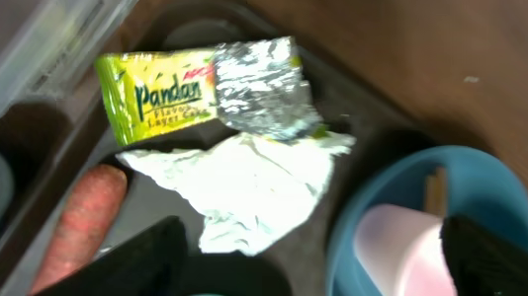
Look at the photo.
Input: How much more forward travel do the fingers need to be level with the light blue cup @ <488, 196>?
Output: roughly 16.1 cm
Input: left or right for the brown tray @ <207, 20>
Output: left
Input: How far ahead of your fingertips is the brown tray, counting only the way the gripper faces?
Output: roughly 16.4 cm
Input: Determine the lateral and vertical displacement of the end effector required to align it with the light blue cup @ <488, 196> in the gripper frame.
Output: right 16.3 cm, then down 12.1 cm
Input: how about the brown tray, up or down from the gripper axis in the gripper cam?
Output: up
